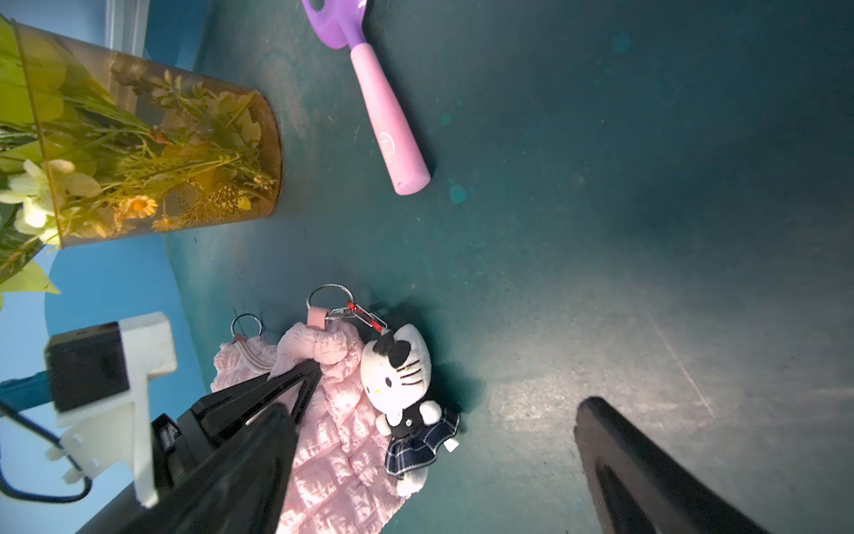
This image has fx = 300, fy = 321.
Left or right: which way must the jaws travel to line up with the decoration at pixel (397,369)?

Left!

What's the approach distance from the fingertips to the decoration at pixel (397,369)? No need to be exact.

3 in more.

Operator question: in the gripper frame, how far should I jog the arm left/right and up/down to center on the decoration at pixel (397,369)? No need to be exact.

Go 1 in left and 3 in down.

